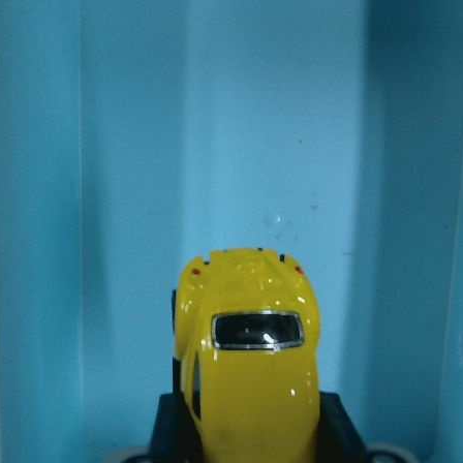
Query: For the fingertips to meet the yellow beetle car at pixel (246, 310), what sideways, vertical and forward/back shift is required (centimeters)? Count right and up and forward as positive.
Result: (-0.2, 4.3, -1.9)
